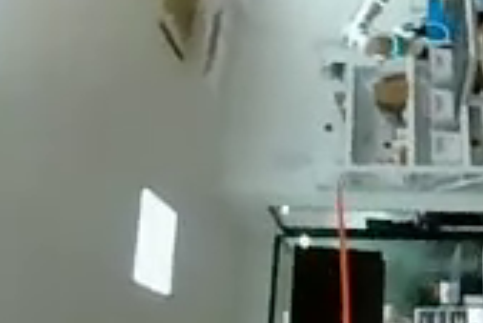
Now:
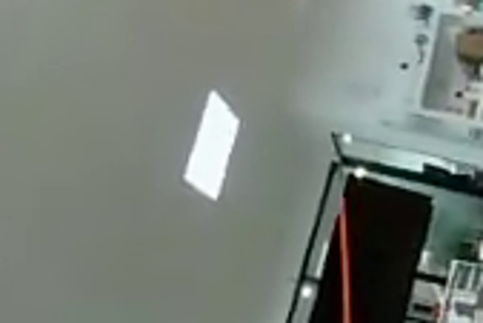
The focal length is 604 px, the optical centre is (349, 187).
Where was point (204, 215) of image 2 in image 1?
[158, 314]
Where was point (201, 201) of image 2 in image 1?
[153, 300]
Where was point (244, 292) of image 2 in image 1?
out of view
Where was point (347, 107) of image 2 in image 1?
[279, 179]
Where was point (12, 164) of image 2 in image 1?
out of view
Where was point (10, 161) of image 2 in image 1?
out of view
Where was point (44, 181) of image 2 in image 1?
out of view
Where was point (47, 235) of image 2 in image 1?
out of view
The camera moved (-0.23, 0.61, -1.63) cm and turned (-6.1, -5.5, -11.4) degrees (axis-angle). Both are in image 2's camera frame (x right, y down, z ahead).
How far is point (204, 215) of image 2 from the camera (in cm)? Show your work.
Same point in image 1: (158, 314)
Lens distortion: too large to triangulate
Depth by eye ≈ 393.8 cm
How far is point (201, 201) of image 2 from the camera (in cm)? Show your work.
Same point in image 1: (153, 300)
Lens distortion: too large to triangulate
Depth by eye ≈ 385.1 cm
